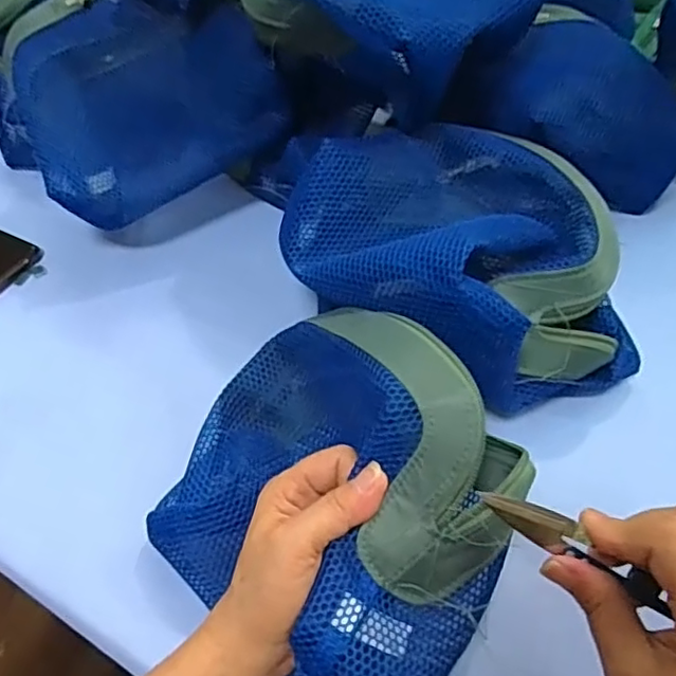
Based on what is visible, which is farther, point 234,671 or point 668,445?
point 668,445

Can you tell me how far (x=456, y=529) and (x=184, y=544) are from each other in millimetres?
155

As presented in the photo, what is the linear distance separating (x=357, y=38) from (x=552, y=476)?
0.29 m

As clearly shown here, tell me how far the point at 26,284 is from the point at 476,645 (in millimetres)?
421

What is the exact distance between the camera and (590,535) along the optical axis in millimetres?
274

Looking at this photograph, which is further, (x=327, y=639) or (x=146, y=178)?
(x=146, y=178)

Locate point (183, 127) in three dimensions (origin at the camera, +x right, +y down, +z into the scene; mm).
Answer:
(-127, -170, 544)

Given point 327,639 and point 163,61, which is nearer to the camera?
point 327,639

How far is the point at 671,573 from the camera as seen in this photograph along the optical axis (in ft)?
0.79

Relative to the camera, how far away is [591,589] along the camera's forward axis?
0.873 feet

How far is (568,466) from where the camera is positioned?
0.41m

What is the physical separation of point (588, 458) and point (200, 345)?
28.0 centimetres

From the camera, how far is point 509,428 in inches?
16.64

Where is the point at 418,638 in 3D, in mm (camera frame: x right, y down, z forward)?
(36, 137, 288)

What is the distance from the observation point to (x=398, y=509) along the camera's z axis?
0.30 meters

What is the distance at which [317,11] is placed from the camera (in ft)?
1.31

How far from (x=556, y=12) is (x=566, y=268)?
0.28 meters

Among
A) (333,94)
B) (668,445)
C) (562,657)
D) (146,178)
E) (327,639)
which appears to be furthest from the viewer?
(146,178)

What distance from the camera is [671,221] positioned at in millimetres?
540

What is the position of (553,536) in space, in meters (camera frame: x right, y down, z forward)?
(0.092, 0.085, 0.278)

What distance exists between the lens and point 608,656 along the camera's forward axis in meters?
0.26

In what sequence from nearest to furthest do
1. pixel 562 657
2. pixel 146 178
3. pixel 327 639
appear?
pixel 327 639, pixel 562 657, pixel 146 178

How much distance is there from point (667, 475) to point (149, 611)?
317 mm
